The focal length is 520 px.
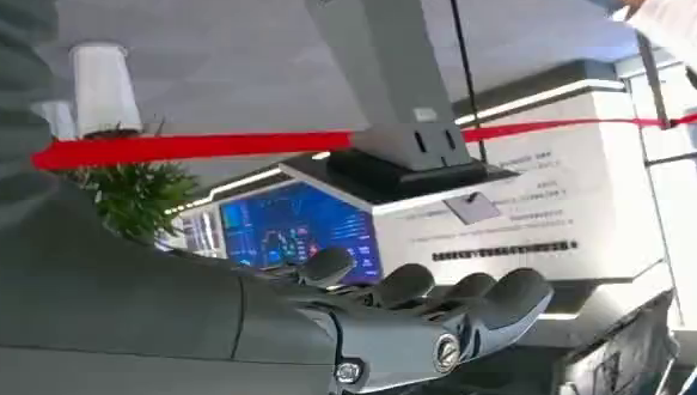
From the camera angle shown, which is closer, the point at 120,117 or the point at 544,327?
the point at 120,117

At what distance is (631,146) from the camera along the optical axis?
17.378ft

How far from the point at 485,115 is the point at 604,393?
12.844 feet

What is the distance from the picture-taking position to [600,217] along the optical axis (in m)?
5.023

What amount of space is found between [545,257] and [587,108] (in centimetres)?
167.1

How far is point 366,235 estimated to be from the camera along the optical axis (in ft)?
23.796

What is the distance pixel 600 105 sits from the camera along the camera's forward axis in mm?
5126

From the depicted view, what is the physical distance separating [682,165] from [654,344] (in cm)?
307.4

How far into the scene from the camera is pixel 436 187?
1.090 m

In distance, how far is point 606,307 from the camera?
4.850 metres

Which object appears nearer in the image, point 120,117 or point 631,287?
point 120,117

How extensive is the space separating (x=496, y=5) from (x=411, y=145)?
8.048ft

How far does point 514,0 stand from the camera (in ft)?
10.110

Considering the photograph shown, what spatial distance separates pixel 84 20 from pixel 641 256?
16.955ft

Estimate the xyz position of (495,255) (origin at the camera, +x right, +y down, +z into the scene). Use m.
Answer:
(1.742, 0.683, 6.025)

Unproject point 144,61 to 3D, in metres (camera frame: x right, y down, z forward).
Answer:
(-1.213, -0.815, 3.154)

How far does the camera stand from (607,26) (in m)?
3.996

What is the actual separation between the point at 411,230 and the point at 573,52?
10.330ft

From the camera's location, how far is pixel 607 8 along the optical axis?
11.537 feet

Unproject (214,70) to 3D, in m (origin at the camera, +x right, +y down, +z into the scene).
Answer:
(-0.898, -0.867, 3.548)
